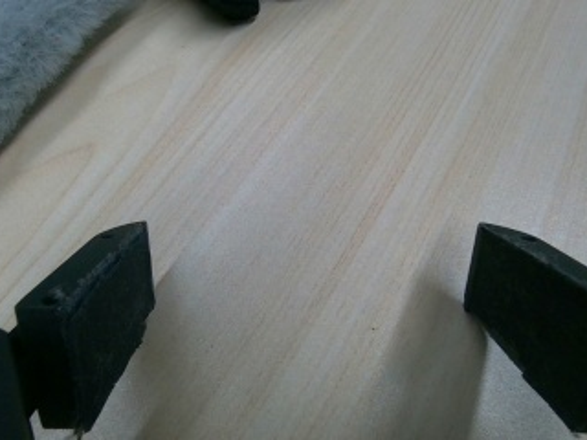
Q1. Say which is nearer to the lens: the spot at pixel (549, 35) or the spot at pixel (575, 266). Tell me briefly.
A1. The spot at pixel (575, 266).

Q2. How far is the spot at pixel (35, 358) from me, looking through this camera? Answer in a sentence.
A2. Its depth is about 5.8 cm.

Q3. distance from camera to the spot at pixel (340, 50)? Tell me briefly.
A3. Approximately 15.0 cm.

Q4. Which object, the spot at pixel (175, 396) or the spot at pixel (274, 129), has more distance to the camera? Answer in a sentence.
A4. The spot at pixel (274, 129), it's more distant.

Q5. Find the distance between the spot at pixel (481, 305) and the camera. Tell me briefly.
A5. Somewhere near 9.2 cm.

Q6. Now find how far the spot at pixel (175, 396) is from the spot at pixel (549, 35). Tell me briefly.
A6. Around 18.5 cm, point to point.

